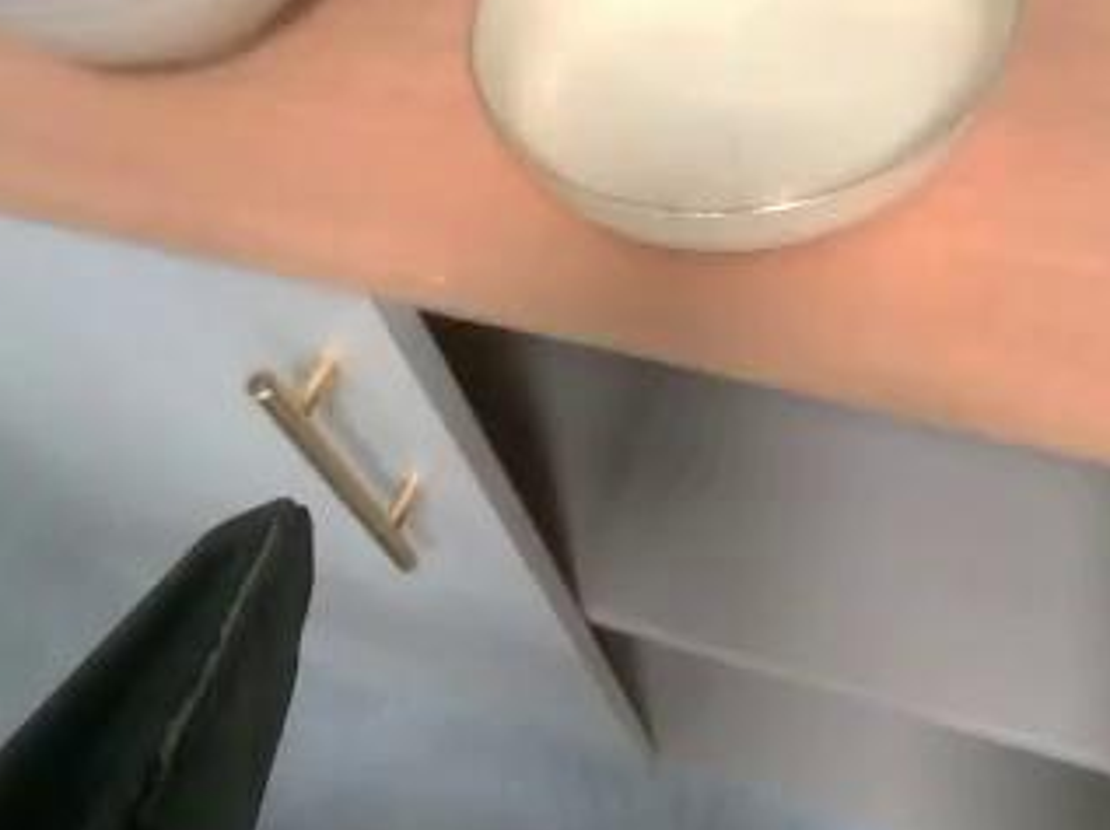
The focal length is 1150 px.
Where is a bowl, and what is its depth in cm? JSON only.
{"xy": [726, 82], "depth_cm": 33.0}
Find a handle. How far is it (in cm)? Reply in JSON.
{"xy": [292, 407], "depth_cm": 42.5}
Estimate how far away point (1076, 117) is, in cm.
29.9
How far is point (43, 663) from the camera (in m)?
0.873
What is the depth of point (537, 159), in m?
0.283
